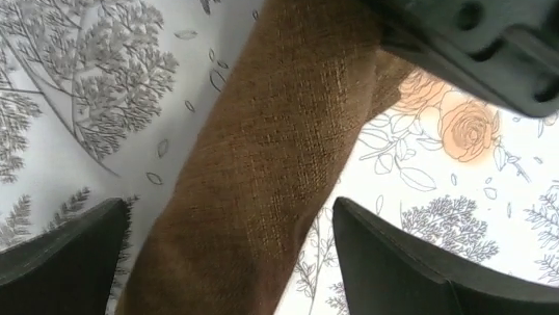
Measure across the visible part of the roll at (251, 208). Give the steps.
Actual size ≈ 4.6 cm
Endpoints: (181, 173), (306, 235)
Apparent size = √((306 − 181)² + (235 − 173)²) = 140 px
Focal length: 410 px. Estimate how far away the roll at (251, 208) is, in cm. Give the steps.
Distance = focal length × actual size ÷ apparent size = 410 × 4.6 ÷ 140 = 13.5 cm
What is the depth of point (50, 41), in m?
0.137
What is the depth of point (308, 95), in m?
0.117
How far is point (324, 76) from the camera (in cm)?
11.5
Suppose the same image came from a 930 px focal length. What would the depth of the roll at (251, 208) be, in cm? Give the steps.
Distance = focal length × actual size ÷ apparent size = 930 × 4.6 ÷ 140 = 30.6 cm
